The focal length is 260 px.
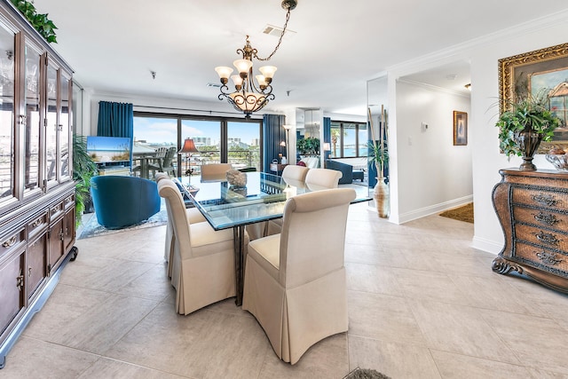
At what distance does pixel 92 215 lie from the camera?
4617 millimetres

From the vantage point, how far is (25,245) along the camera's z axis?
63.7 inches

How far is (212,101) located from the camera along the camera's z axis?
6.29 meters

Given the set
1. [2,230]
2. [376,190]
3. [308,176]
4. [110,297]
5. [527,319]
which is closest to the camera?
[2,230]

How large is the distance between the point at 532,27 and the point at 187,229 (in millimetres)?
3637

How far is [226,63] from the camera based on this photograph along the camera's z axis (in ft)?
12.0

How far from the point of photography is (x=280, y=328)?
56.1 inches

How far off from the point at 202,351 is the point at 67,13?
3.01m

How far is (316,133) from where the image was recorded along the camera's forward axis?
7.58 metres

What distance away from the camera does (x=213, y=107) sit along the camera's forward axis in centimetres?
650

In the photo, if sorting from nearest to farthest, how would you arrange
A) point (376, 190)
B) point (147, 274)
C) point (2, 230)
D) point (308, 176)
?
point (2, 230) → point (147, 274) → point (308, 176) → point (376, 190)

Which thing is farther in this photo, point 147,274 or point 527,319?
point 147,274

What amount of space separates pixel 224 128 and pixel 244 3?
189 inches

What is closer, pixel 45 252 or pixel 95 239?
pixel 45 252

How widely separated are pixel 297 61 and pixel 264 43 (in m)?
0.74

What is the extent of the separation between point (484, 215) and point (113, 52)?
482 cm

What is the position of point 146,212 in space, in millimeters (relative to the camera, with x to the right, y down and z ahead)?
(-2093, 352, 4035)

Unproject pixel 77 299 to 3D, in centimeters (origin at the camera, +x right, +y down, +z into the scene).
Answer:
(-160, 85, 205)

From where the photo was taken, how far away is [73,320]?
5.89 feet

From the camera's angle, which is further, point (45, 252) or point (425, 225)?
point (425, 225)

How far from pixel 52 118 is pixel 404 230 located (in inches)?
161

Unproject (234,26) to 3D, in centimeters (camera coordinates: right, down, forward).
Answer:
(-48, -159, 257)

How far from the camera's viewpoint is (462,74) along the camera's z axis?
12.3 ft
